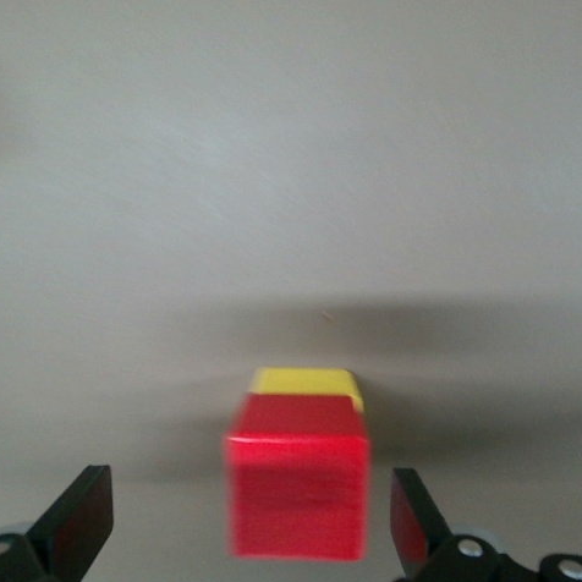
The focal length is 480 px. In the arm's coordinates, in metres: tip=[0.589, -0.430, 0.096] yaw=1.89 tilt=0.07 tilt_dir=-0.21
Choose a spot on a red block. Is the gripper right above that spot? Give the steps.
Red block: at (298, 488)
Spot straight below the gripper: (255, 461)
Offset right in the image: about 0.016 m
Offset up in the image: about -0.011 m
Image right, in the arm's axes = (cos(yaw), sin(yaw)) = (cos(1.89), sin(1.89)) = (-0.314, 0.949)
Image up, in the arm's axes = (-sin(yaw), cos(yaw)) = (-0.949, -0.314)
Move = offset right * image right + offset up * image up = 0.016 * (-0.314, 0.949) + (-0.011) * (-0.949, -0.314) = (0.005, 0.019) m
Goal = tip + move = (0.589, -0.430) + (0.005, 0.019) = (0.594, -0.411) m
Length of the move = sqrt(0.005^2 + 0.019^2) = 0.01965 m
Lined up (within 0.02 m)? 0.01965 < 0.02, so yes
